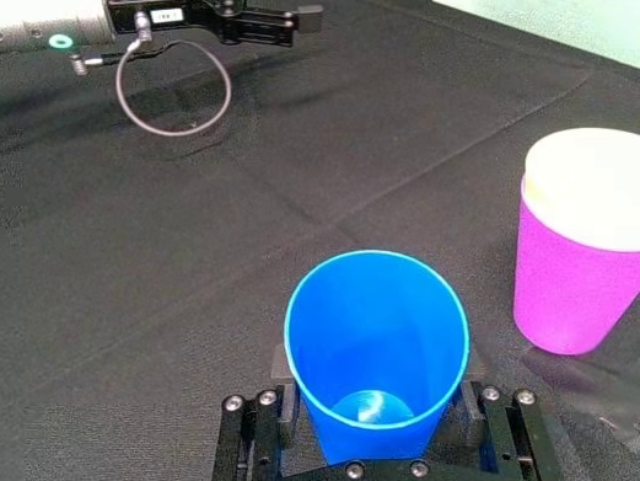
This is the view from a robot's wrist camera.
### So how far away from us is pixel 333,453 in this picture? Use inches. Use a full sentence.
Pixel 333,453 is at a depth of 6.8in.

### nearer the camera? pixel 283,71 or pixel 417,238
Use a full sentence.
Between pixel 417,238 and pixel 283,71, the nearer to the camera turns out to be pixel 417,238.

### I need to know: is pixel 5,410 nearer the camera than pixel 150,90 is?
Yes

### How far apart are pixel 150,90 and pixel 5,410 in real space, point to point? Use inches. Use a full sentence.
As the crow flies, pixel 150,90 to pixel 5,410 is 13.1in.

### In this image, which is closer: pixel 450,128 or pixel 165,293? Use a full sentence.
Depth-wise, of pixel 450,128 and pixel 165,293, the nearer is pixel 165,293.

